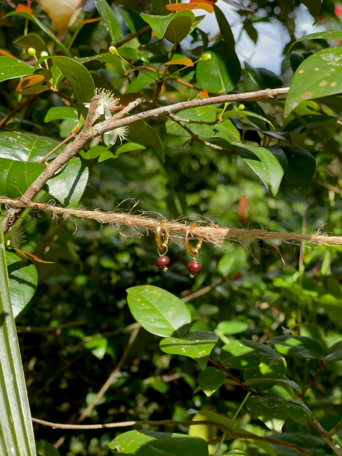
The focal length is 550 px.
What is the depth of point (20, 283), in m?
0.29
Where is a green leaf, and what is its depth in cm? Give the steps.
Position in the image: (78, 83)
Edge pixels: (68, 57), (83, 123)
Apparent size = √((83 − 68)² + (123 − 57)²) = 68 px
Physical size ≈ 3.5 cm
Distance = focal length × physical size ÷ apparent size = 550 × 3.5 ÷ 68 = 28.3 cm
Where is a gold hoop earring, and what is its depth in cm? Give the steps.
Position in the image: (193, 252)
Edge pixels: (191, 223), (193, 278)
Apparent size = √((193 − 191)² + (278 − 223)²) = 55 px
Physical size ≈ 2.9 cm
Distance = focal length × physical size ÷ apparent size = 550 × 2.9 ÷ 55 = 29.0 cm
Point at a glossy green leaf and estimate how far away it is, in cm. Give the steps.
Position in the image: (20, 282)
Edge pixels: (18, 256), (19, 313)
Apparent size = √((19 − 18)² + (313 − 256)²) = 57 px
Physical size ≈ 2.9 cm
Distance = focal length × physical size ÷ apparent size = 550 × 2.9 ÷ 57 = 28.0 cm
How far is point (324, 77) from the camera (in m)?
0.25
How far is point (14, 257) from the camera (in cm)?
29.4
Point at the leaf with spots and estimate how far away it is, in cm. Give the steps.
Position in the image: (158, 310)
Edge pixels: (126, 290), (188, 328)
Apparent size = √((188 − 126)² + (328 − 290)²) = 73 px
Physical size ≈ 4.5 cm
Distance = focal length × physical size ÷ apparent size = 550 × 4.5 ÷ 73 = 33.9 cm
